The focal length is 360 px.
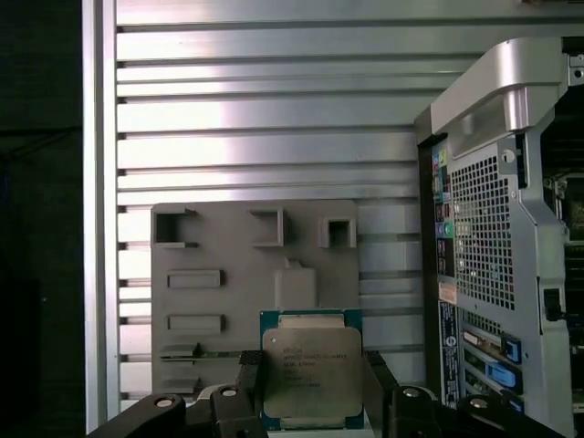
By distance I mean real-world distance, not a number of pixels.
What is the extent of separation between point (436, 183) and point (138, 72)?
0.340 metres

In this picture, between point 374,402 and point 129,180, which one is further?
point 129,180

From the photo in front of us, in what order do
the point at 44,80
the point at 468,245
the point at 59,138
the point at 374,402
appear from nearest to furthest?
the point at 374,402 < the point at 468,245 < the point at 59,138 < the point at 44,80

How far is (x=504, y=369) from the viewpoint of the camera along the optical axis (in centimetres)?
25.2

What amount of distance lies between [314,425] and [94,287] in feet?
1.049

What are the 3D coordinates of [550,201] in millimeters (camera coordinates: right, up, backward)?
(270, 22, -371)

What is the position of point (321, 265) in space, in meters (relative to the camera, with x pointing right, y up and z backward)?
(0.033, -0.045, -0.383)

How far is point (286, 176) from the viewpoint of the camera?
393mm

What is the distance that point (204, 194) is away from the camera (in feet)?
1.285

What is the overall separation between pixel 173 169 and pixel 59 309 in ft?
3.575

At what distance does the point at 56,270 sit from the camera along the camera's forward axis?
3.961 feet

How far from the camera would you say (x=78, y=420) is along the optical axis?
46.78 inches

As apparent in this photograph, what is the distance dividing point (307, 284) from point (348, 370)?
9.4cm

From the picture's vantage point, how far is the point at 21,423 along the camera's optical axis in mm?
1178

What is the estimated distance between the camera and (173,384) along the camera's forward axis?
363 millimetres

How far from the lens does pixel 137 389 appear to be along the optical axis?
38.2 cm

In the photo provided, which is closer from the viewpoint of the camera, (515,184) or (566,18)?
(515,184)

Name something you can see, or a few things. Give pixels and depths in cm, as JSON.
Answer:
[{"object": "slatted table", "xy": [275, 109], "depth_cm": 39.5}, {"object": "grey tray", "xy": [238, 247], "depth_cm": 38.2}]
